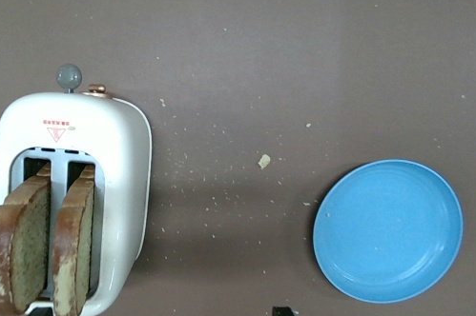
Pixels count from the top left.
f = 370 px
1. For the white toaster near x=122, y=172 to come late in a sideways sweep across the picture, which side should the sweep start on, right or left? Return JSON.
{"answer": "right"}
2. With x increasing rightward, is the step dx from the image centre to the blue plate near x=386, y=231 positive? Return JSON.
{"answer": "yes"}
